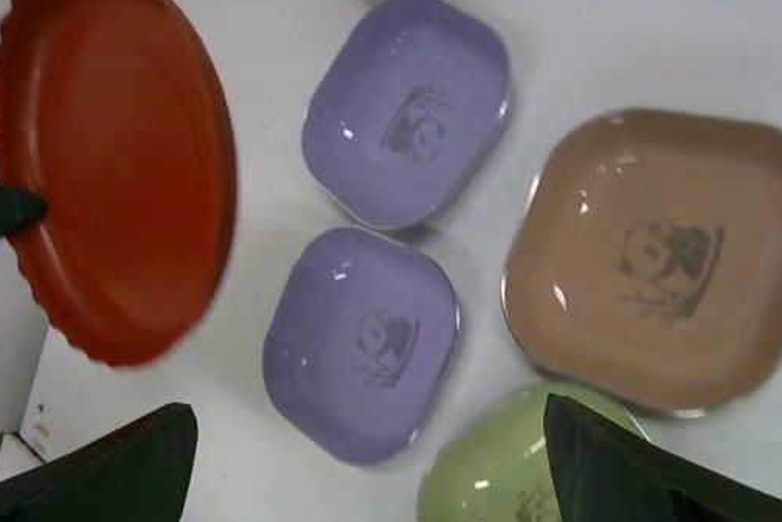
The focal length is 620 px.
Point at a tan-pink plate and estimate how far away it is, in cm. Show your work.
Location: (675, 240)
Opposite edges: (612, 392), (721, 120)
Apparent size = sqrt((721 - 612)**2 + (392 - 120)**2) = 293 px
Physical size ~ 14.3 cm
Distance from the camera = focal length * physical size / apparent size = 620 * 14.3 / 293 = 30.3 cm
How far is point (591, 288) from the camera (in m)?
0.348
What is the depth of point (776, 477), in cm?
29.1
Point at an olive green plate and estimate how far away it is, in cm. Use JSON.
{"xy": [489, 515], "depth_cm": 37.0}
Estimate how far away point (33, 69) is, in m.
0.290
